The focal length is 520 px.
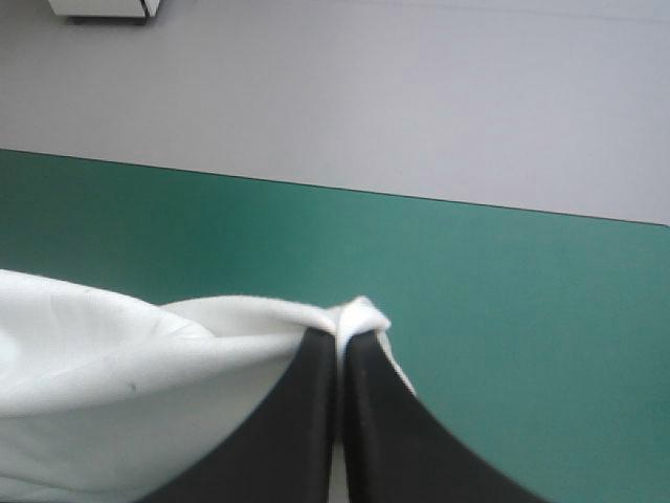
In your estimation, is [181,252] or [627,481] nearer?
[627,481]

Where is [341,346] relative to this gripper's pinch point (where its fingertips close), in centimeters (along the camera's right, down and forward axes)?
(0.0, -0.7, -1.5)

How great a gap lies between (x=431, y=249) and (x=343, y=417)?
1.528 feet

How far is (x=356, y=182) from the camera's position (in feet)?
1.995

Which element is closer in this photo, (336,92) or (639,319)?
(639,319)

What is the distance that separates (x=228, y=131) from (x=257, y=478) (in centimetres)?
62.2

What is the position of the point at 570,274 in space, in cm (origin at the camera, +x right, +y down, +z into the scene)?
(24.6, 4.9, 54.2)

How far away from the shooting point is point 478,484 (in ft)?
0.206

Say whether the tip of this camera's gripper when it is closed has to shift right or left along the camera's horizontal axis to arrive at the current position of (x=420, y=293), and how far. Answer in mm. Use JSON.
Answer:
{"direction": "right", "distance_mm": 88}

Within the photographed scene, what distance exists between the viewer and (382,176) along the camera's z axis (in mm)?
611

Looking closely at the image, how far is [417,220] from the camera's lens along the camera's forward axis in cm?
58.3

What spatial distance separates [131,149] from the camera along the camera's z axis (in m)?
0.642

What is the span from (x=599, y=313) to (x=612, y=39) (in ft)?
1.393

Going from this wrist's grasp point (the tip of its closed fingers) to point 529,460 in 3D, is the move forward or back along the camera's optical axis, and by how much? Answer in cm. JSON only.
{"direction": "forward", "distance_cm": 32.5}

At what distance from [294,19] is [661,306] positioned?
1.967ft

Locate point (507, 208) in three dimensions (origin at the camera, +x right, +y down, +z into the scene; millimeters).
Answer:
(196, -22, 585)

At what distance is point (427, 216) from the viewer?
58.6cm

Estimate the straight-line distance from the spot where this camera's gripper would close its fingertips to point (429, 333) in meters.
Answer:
0.405

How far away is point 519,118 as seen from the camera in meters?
0.653

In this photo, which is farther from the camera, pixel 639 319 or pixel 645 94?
pixel 645 94

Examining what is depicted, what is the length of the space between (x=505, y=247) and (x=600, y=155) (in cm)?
17.8

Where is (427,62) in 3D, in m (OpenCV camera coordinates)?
(0.129, -0.226, 0.713)

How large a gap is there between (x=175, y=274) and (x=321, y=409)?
0.497 m

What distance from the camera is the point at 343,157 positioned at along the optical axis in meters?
0.628

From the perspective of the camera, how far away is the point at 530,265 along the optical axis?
548 millimetres
